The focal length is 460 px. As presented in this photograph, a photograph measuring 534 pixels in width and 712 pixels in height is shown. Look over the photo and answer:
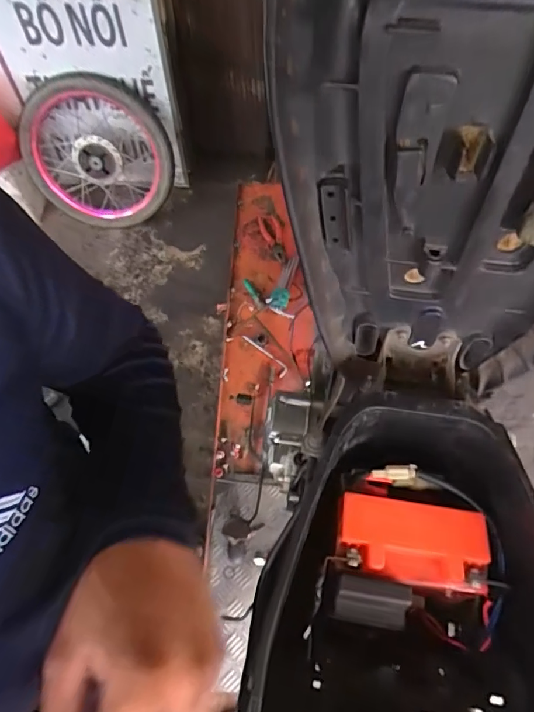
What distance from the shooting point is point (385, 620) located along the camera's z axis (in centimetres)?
35.9

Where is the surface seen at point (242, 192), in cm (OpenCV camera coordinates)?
(-7.6, -49.8, 141.8)

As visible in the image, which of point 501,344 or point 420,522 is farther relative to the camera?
point 501,344

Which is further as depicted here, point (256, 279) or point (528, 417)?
point (528, 417)

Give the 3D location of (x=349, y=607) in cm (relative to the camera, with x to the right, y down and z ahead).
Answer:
(6.4, 19.5, 36.2)

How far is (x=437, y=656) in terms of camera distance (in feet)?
1.274

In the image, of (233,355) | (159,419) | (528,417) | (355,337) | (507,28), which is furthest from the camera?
(528,417)

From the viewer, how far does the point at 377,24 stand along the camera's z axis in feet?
0.833

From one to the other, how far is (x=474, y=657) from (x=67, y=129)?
1831 millimetres

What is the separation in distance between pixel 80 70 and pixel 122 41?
187mm

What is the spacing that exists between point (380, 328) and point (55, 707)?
0.347m

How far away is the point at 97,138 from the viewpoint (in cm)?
157.9

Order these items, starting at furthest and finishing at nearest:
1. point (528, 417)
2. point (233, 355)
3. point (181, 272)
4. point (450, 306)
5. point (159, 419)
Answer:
point (181, 272)
point (528, 417)
point (233, 355)
point (450, 306)
point (159, 419)

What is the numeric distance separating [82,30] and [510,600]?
1694mm

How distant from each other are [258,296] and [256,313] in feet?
0.164

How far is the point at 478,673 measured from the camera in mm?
375

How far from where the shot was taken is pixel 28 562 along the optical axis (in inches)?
11.08

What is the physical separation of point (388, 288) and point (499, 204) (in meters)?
0.104

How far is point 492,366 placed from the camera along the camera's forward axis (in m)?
0.419

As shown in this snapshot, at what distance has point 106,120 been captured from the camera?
160.1 cm

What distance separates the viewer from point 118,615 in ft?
0.745

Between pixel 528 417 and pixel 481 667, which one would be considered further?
pixel 528 417

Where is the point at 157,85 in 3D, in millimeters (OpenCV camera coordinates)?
(-351, -867, 1489)
